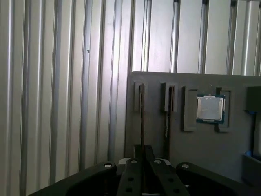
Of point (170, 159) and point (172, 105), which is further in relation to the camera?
point (170, 159)

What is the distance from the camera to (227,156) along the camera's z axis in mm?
217

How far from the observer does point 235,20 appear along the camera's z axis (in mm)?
218

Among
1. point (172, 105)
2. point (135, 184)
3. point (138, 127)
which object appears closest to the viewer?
point (135, 184)

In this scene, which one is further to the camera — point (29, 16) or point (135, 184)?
point (29, 16)

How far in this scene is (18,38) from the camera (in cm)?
21.2

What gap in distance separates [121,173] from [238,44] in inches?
9.01

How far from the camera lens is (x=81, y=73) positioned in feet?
0.710

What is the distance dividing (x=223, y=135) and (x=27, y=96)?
270mm

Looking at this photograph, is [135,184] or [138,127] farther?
[138,127]

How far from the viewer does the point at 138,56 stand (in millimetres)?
217

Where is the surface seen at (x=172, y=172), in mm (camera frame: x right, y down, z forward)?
(24, 43, 95)

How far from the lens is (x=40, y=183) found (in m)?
0.221

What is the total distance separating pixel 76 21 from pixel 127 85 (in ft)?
0.358

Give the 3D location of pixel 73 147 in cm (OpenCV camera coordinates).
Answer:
(-7.8, 6.6, 22.0)

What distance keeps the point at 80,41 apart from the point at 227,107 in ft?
0.696

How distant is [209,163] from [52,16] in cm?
28.9

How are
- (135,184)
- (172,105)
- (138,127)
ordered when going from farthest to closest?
(138,127) → (172,105) → (135,184)

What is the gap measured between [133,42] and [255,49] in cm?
16.9

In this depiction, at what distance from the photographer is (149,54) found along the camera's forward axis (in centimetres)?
21.7

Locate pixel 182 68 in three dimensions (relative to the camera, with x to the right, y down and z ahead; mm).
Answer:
(71, -43, 218)

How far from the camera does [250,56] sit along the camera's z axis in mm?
220

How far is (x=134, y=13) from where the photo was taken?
0.215m
